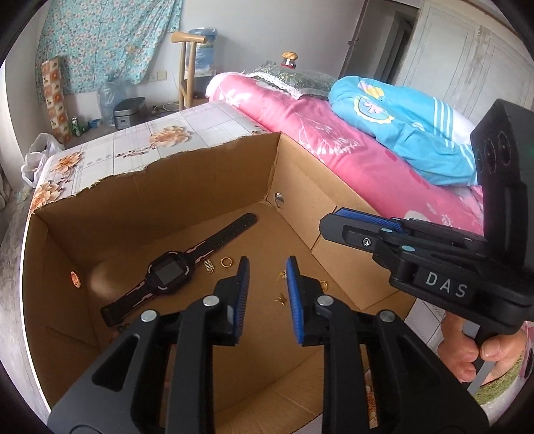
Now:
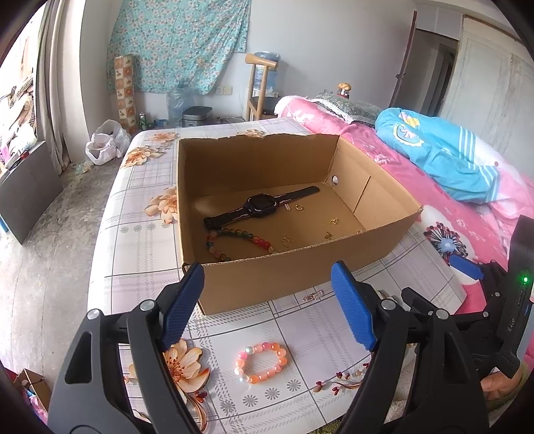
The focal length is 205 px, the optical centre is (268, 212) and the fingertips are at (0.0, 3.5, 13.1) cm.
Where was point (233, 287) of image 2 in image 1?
out of view
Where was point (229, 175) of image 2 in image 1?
[117, 233]
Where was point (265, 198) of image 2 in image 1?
[172, 261]
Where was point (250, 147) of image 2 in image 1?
[132, 188]
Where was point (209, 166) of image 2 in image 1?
[84, 230]
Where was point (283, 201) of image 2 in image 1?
[201, 256]
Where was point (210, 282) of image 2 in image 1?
out of view
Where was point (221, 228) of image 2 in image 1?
[123, 322]
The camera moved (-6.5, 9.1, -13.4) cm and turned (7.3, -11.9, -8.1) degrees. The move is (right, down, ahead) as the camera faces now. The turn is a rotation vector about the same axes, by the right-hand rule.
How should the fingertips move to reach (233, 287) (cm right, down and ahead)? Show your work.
Same point in image 1: out of view, so can't triangulate
Estimated depth ~ 17.0 cm
Right of the camera ~ -3.1 cm
Down from the camera ~ 6.6 cm
From the fingertips = (right, down, depth) - fingertips = (-3.1, 6.6, 17.0) - (0.0, 3.5, 13.1) = (-3.1, 3.1, 3.9) cm
Would the fingertips close on that exact spot? no
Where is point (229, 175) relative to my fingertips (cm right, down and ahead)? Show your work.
Same point in image 1: (117, 233)
Lens distortion: large, but it has little effect on this depth
With the camera's turn undone = (117, 233) rotated by (-7.3, 11.9, 8.1) degrees = (170, 239)
Disparity in y = 239 - 175 = 64 px
Pixels from centre = 239 - 212 = 27 px
Depth = (focal length * move down - pixels from centre * move ahead) / disparity = (205 * 9.1 - 27 * (-13.4)) / 64 = (1865.5 - (-361.8)) / 64 = 2227.3 / 64 = 34.8 cm
Right of the camera ~ -6.9 cm
Down from the camera ~ -6.3 cm
From the fingertips = (right, down, depth) - fingertips = (-6.9, -6.3, 34.8) - (0.0, 3.5, 13.1) = (-6.9, -9.8, 21.7) cm
Would the fingertips close on that exact spot? no
